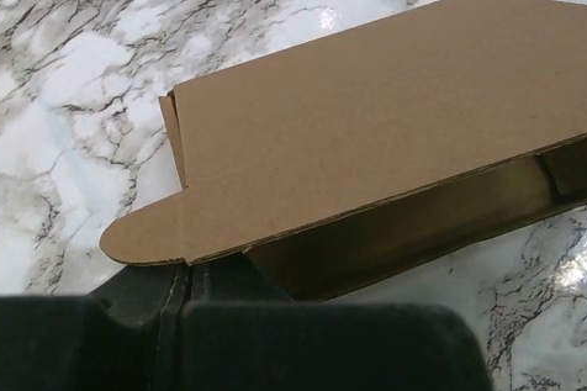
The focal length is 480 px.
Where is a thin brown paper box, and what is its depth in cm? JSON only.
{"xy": [365, 151], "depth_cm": 10.1}
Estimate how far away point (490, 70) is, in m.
0.118
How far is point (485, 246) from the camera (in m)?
0.174
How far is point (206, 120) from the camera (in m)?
0.147
